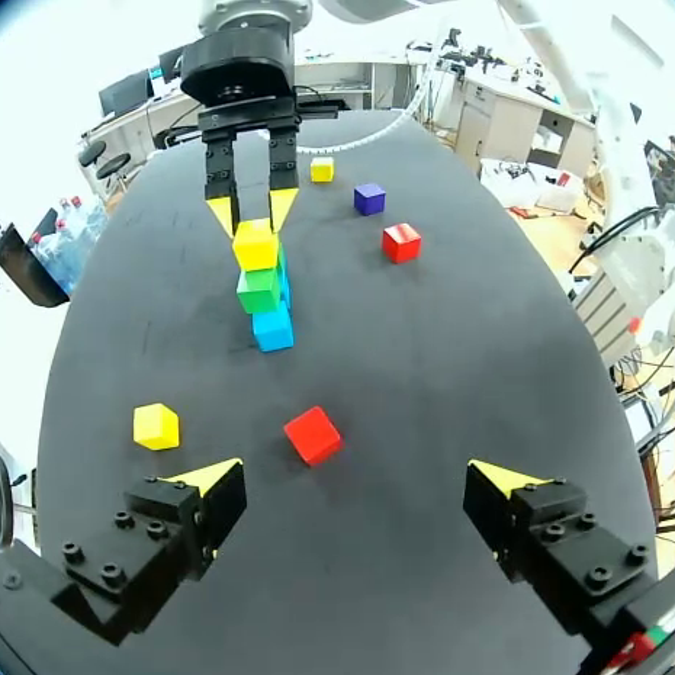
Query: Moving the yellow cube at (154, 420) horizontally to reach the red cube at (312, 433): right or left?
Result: right
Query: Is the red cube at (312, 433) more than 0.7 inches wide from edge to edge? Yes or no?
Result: yes
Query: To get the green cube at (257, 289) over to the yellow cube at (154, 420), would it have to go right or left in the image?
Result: left
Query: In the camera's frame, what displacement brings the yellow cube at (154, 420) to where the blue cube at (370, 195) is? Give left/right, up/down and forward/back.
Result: right: 7.2 inches / up: 9.9 inches / forward: 5.5 inches
